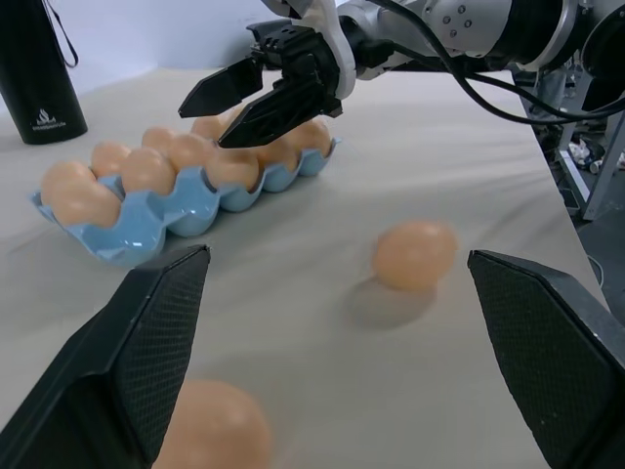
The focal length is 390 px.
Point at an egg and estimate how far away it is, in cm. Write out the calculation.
Pixel: (415, 254)
Edges: (374, 255), (454, 255)
Apparent span = 454 - 374 = 80 px
Actual span: about 4.3 cm
Depth = focal length * actual span / apparent span = 390 * 4.3 / 80 = 21.0 cm
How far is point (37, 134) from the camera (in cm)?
48.3
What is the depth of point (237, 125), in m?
0.249
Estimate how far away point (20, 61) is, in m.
0.452
